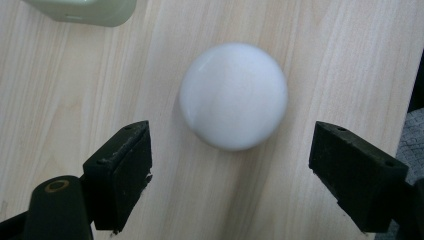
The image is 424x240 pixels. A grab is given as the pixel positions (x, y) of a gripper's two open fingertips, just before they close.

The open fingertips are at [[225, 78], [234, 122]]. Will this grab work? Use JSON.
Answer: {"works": false, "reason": "too_narrow"}

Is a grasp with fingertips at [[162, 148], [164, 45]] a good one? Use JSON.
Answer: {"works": false, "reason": "misses"}

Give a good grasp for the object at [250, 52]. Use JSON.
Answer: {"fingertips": [[179, 125], [293, 72]]}

